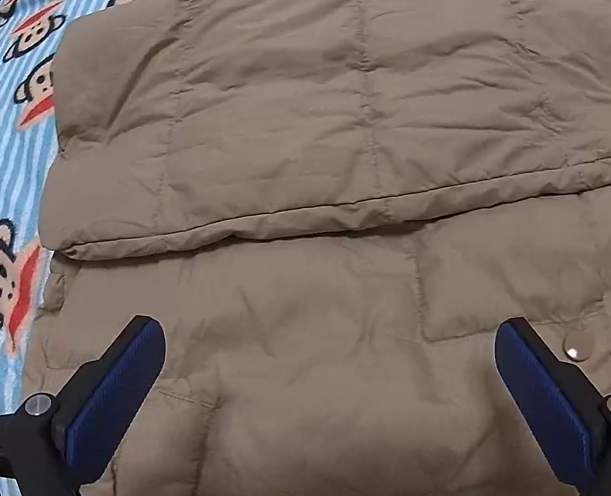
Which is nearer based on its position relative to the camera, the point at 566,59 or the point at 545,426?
the point at 545,426

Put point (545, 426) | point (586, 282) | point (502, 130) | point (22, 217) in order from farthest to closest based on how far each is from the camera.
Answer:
point (22, 217) → point (502, 130) → point (586, 282) → point (545, 426)

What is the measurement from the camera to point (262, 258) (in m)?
0.172

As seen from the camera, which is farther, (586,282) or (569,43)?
(569,43)

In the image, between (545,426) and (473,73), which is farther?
(473,73)

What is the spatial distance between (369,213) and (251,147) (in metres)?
0.061

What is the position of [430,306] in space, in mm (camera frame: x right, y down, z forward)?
(50, 24, 155)

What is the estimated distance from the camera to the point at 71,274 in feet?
0.616

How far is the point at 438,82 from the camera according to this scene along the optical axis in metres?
0.178

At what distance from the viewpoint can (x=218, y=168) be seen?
176 mm

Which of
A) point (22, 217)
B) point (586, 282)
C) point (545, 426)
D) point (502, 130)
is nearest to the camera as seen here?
point (545, 426)

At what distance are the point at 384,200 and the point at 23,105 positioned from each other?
29.2 centimetres

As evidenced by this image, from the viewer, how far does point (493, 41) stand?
0.183 metres

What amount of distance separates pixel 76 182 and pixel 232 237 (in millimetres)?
98

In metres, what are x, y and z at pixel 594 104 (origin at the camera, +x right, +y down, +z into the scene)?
(0.172, -0.081, 0.181)

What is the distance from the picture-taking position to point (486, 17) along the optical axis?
0.615ft

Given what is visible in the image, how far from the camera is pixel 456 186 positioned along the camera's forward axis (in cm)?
16.6

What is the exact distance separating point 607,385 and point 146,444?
200 mm

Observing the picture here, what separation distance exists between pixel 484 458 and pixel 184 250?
0.499 feet

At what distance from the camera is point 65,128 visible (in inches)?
8.05

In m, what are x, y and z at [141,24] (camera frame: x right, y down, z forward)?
(-0.102, -0.131, 0.199)

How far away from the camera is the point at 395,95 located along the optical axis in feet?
0.586

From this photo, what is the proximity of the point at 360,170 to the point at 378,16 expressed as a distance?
9.6 cm
